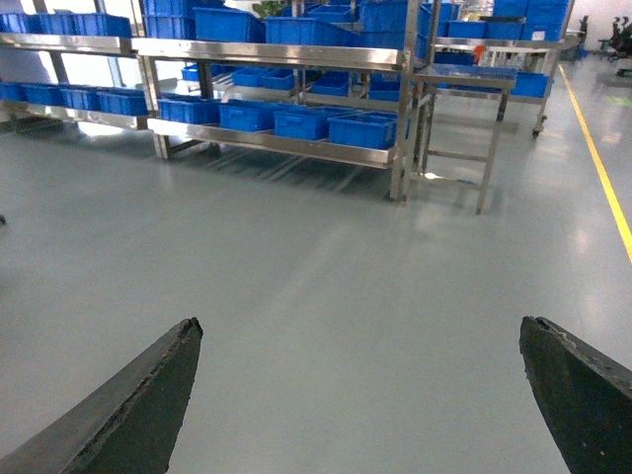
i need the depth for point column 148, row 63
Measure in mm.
2813 mm.
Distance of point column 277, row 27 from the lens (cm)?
230.0 cm.
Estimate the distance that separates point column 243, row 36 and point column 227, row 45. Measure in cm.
11.4 cm.
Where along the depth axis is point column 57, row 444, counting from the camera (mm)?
62 mm.
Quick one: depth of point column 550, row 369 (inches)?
3.5 in.
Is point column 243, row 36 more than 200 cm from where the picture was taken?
Yep.
